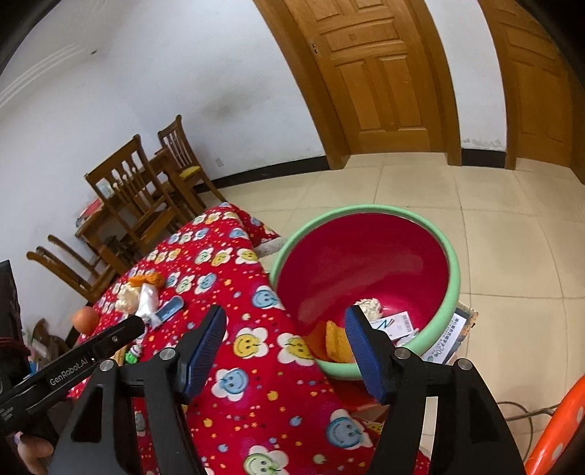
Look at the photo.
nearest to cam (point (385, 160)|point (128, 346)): point (128, 346)
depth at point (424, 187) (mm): 1088
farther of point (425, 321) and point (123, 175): point (123, 175)
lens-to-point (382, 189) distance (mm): 1224
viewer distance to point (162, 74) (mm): 1423
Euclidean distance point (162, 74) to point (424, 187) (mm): 2406
